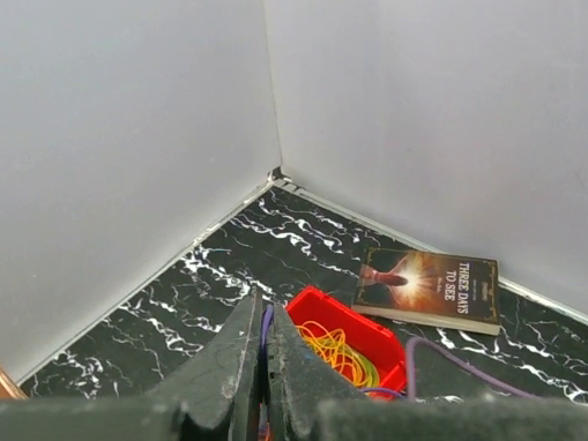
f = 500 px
Q1. Next: overall length of the book.
A1. It's 20.2 cm long.

Q2. What distance is the book from the camera at?
A2. The camera is 76.9 cm from the book.

